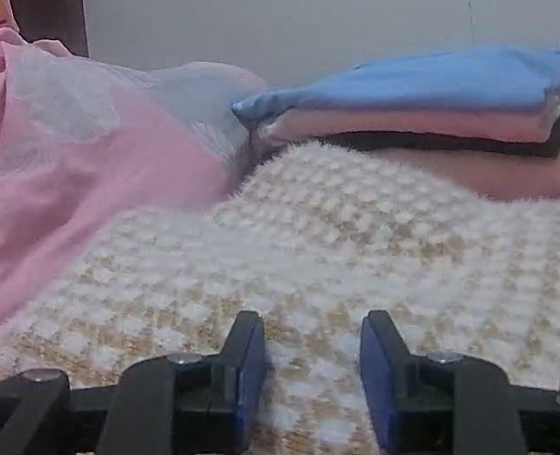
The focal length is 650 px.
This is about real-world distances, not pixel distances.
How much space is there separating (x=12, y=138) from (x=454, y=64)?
38.2 cm

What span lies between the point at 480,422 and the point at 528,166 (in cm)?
46.1

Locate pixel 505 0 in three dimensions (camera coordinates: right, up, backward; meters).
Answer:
(0.493, 0.495, -1.321)

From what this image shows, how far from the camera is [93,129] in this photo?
1.646 feet

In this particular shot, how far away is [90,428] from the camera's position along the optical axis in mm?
92

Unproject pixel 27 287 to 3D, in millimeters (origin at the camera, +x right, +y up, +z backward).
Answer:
(-160, -40, -396)

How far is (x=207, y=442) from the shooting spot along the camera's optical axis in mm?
99

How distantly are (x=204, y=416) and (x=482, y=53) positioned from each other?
0.550 m

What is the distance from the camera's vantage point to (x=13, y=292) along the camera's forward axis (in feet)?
1.271

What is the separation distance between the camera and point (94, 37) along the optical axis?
2018 millimetres

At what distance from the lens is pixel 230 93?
0.655m

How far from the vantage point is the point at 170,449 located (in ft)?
0.257

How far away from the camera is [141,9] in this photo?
1872 mm

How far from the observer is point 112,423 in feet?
0.274

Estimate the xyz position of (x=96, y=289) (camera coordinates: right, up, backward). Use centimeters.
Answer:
(-5.6, -1.9, -19.4)

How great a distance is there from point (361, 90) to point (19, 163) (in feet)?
0.957
